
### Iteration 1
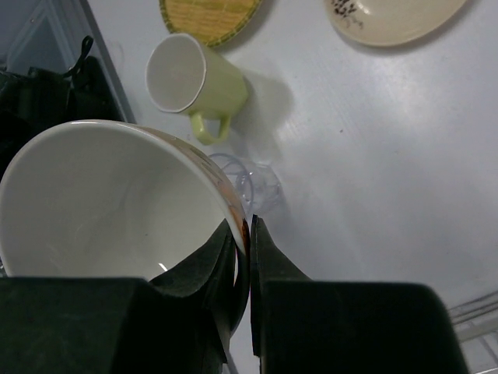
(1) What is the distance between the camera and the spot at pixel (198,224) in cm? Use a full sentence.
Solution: In this image, the depth of the spot at pixel (198,224) is roughly 17.5 cm.
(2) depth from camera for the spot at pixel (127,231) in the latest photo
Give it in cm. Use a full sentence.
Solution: Seen from the camera, the spot at pixel (127,231) in the latest photo lies at a depth of 18.1 cm.
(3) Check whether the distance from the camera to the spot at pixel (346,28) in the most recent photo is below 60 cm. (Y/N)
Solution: Y.

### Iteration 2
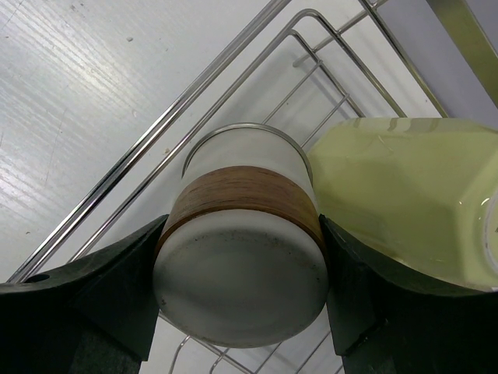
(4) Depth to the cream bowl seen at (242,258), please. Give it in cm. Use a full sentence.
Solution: The distance from the camera to the cream bowl seen at (242,258) is 9.9 cm.
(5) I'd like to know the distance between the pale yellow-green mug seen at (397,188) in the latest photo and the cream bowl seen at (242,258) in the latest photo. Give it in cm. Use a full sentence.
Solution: The direct distance between the pale yellow-green mug seen at (397,188) in the latest photo and the cream bowl seen at (242,258) in the latest photo works out to 7.2 cm.

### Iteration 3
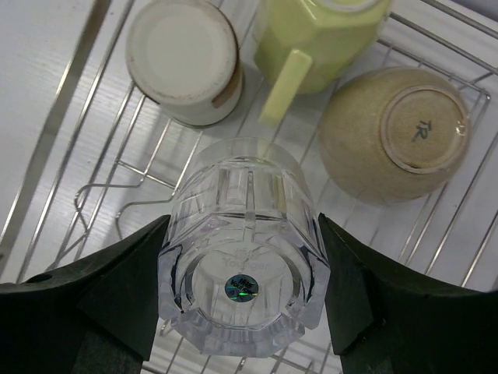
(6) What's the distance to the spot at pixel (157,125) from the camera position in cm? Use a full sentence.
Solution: The estimated depth of the spot at pixel (157,125) from the camera is 28.9 cm.
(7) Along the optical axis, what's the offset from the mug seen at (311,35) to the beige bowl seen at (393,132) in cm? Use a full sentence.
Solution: The range offset of the beige bowl seen at (393,132) beyond the mug seen at (311,35) is 3.5 cm.
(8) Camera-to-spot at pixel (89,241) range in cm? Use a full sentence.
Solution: The spot at pixel (89,241) lies at roughly 29.7 cm from the camera.

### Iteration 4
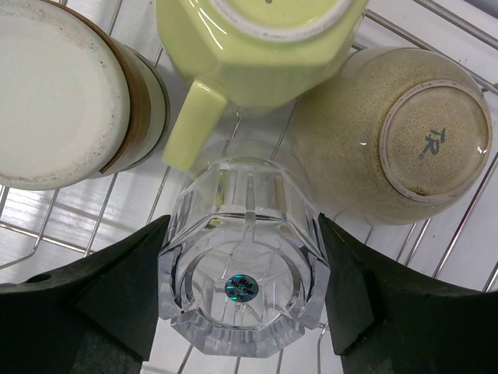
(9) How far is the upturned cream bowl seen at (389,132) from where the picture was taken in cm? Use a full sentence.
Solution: The upturned cream bowl seen at (389,132) sits 13.8 cm from the camera.
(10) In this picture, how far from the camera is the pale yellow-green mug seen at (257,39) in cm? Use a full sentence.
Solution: The camera is separated from the pale yellow-green mug seen at (257,39) by 8.5 cm.
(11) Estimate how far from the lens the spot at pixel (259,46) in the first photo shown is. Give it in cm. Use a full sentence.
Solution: From the lens, the spot at pixel (259,46) in the first photo shown is about 39.4 cm away.

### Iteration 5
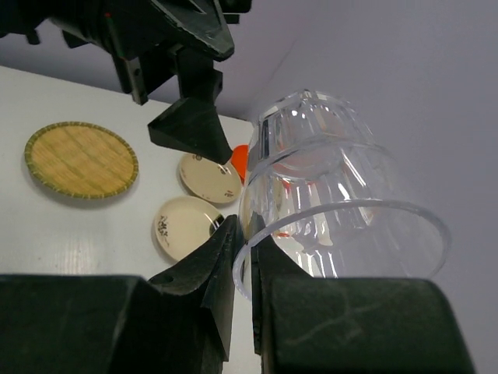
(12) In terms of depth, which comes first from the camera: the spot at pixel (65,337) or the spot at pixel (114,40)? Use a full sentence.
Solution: Comparing how far the spot at pixel (65,337) and the spot at pixel (114,40) are from the camera, the nearer is the spot at pixel (65,337).
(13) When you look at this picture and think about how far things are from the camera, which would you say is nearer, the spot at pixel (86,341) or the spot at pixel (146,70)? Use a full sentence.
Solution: From the camera's viewpoint, the closer of the spot at pixel (86,341) and the spot at pixel (146,70) is the spot at pixel (86,341).
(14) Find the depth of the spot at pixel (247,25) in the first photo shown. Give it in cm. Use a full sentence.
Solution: The z-distance from the camera to the spot at pixel (247,25) in the first photo shown is 40.0 cm.
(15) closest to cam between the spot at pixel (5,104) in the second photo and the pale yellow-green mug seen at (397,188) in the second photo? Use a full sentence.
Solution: The spot at pixel (5,104) in the second photo and the pale yellow-green mug seen at (397,188) in the second photo differ in depth, and the closer of them is the pale yellow-green mug seen at (397,188) in the second photo.
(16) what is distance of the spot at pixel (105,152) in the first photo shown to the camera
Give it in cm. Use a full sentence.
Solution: From the lens, the spot at pixel (105,152) in the first photo shown is about 14.9 cm away.
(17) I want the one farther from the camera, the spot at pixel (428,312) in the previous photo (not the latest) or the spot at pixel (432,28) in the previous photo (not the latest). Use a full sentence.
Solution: Of the spot at pixel (428,312) in the previous photo (not the latest) and the spot at pixel (432,28) in the previous photo (not the latest), the one sitting further away is the spot at pixel (432,28) in the previous photo (not the latest).
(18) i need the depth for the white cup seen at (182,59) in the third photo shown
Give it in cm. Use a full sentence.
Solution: The distance between the lens and the white cup seen at (182,59) in the third photo shown is 17.7 cm.
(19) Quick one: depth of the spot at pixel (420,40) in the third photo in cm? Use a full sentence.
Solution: The z-distance from the camera to the spot at pixel (420,40) in the third photo is 28.3 cm.
